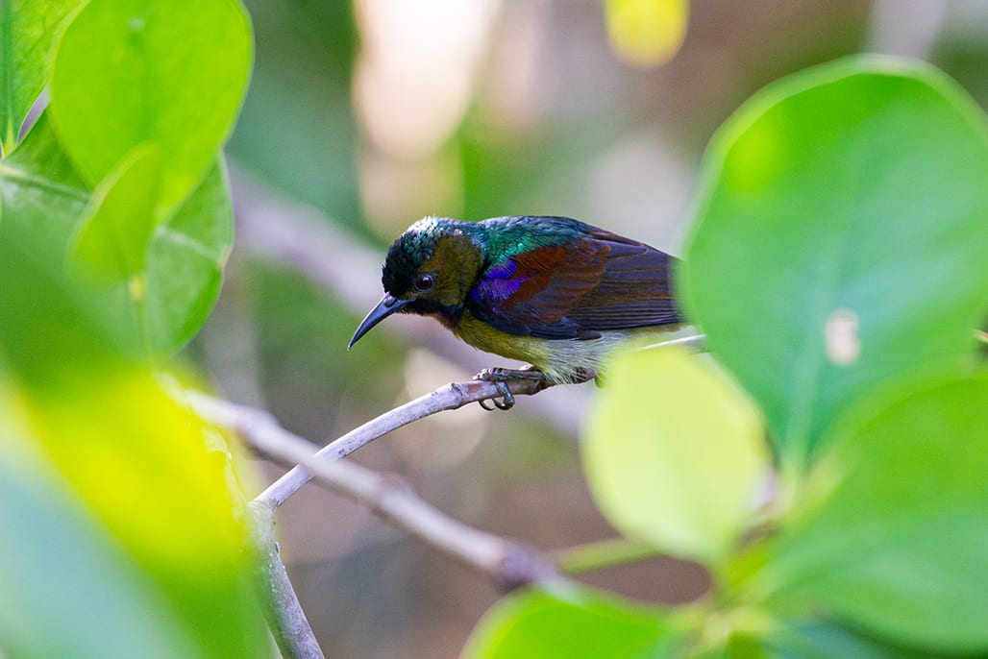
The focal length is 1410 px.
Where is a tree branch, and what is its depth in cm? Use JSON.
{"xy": [387, 490], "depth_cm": 35.1}
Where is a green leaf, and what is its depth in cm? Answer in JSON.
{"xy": [674, 451], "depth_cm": 30.0}
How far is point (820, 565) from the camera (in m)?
0.299
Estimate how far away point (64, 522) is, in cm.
28.3
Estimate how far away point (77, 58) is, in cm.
33.2
